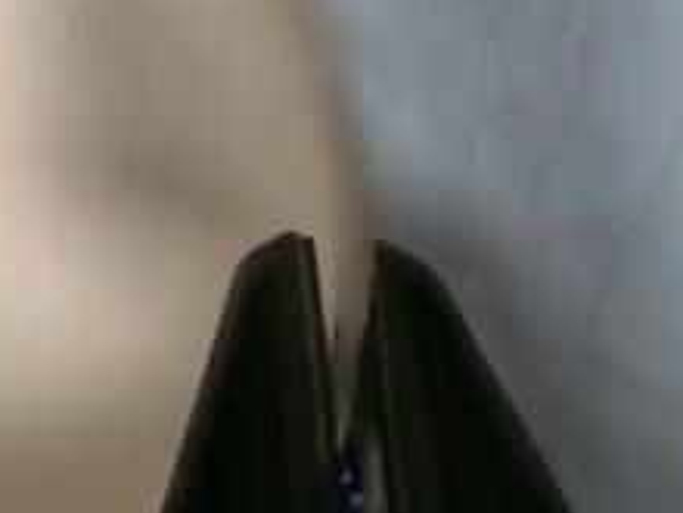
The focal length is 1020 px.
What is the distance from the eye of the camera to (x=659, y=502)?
66.4 centimetres

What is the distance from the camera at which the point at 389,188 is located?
700 mm

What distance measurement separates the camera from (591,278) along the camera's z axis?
66.9cm

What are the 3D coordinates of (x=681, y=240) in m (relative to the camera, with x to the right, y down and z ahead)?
(0.210, -0.009, 0.657)

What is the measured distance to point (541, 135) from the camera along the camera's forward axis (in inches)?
26.49

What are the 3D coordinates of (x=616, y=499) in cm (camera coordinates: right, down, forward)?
(17.6, 15.8, 67.0)

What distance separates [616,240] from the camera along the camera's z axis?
2.182 ft

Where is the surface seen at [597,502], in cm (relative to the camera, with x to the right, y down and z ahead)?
(16.5, 16.1, 67.3)

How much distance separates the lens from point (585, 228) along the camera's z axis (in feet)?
2.196

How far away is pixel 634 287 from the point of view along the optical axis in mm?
663

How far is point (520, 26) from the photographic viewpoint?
67.2 centimetres

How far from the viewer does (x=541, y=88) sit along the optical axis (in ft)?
2.203
